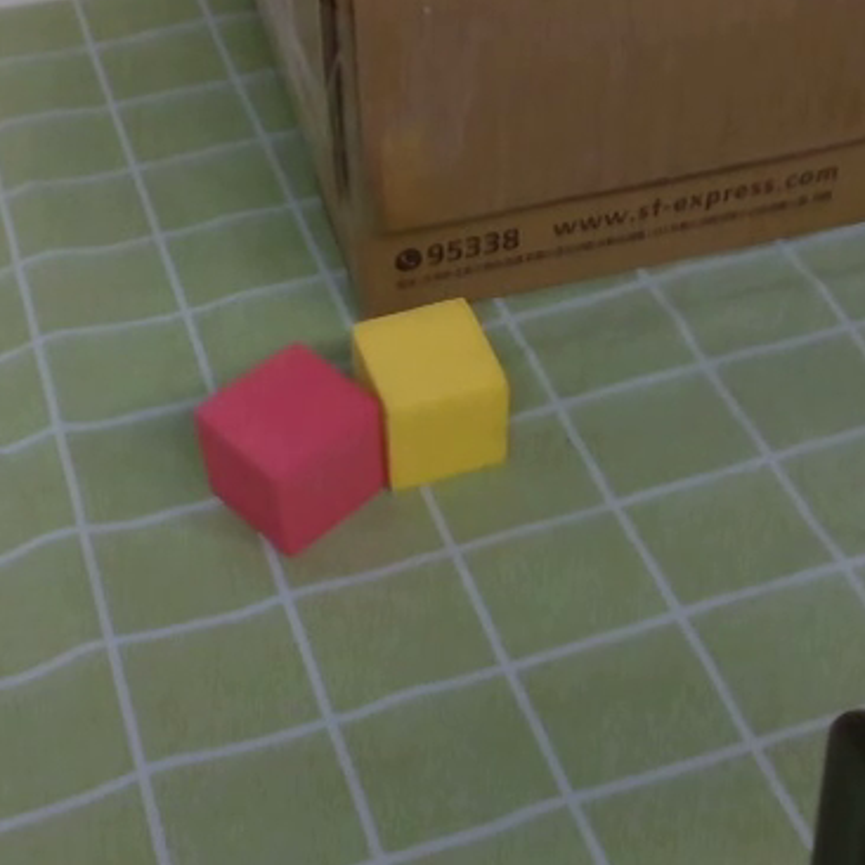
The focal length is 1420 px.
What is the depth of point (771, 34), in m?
0.405
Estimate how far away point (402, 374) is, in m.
0.398
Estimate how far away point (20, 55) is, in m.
0.578
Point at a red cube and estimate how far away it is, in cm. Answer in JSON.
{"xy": [291, 436], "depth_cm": 38.4}
